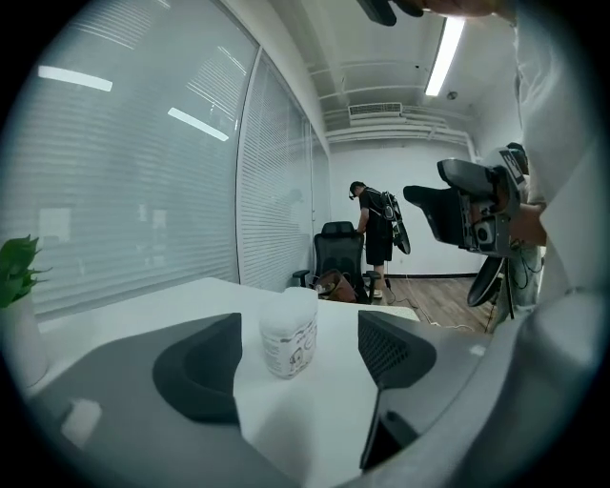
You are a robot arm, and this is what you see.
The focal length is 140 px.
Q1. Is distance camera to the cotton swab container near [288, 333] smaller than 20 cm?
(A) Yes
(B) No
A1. (A) Yes

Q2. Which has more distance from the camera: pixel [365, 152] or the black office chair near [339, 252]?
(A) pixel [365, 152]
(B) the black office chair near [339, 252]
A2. (A) pixel [365, 152]

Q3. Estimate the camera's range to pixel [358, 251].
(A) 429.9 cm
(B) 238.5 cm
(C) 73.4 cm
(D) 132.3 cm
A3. (D) 132.3 cm

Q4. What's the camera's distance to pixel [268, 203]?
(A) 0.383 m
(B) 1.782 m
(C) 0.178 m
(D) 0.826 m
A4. (D) 0.826 m

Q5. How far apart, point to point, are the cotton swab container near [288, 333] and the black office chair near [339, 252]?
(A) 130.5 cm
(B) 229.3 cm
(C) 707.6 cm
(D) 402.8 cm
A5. (A) 130.5 cm

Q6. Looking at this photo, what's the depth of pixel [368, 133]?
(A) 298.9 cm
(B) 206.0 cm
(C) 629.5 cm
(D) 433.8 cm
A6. (B) 206.0 cm

